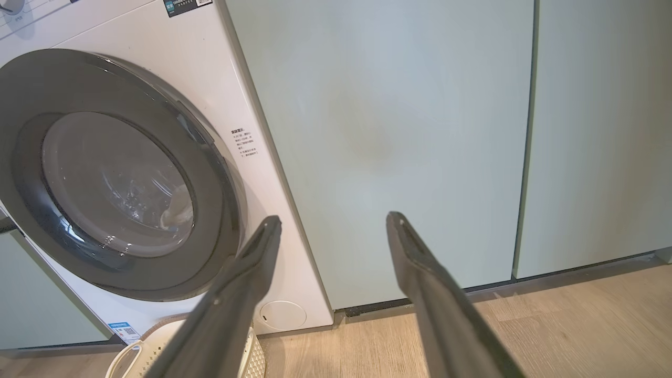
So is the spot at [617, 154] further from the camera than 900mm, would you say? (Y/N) N
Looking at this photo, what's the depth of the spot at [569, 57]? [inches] 14
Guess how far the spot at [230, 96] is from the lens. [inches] 15
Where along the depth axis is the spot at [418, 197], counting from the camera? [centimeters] 46
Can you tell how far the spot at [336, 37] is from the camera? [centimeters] 35
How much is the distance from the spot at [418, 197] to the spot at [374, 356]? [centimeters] 37
